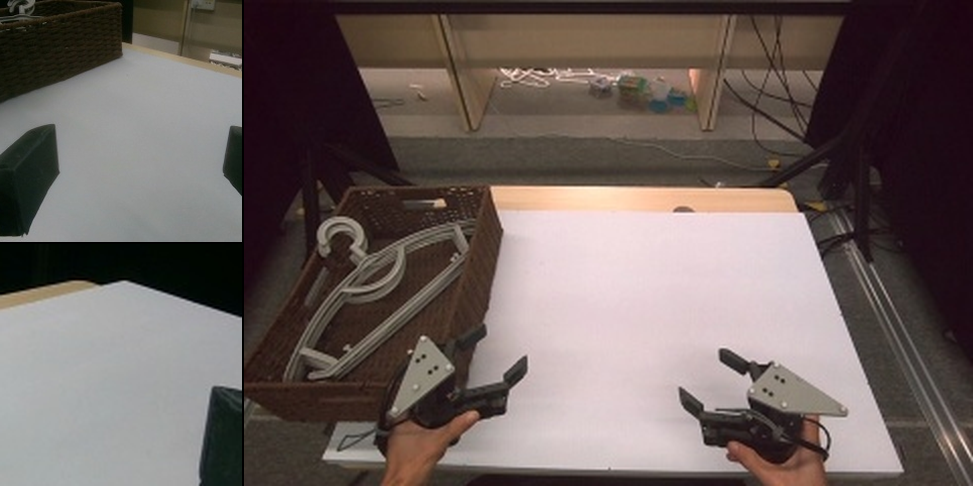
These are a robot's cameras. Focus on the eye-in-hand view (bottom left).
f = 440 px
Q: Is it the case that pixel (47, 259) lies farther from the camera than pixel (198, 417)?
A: Yes.
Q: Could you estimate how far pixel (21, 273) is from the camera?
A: Approximately 160.8 cm.
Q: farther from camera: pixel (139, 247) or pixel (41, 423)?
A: Pixel (139, 247).
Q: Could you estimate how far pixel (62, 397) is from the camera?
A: Approximately 39.2 cm.
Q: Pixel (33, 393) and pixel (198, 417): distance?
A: Approximately 14.2 cm.
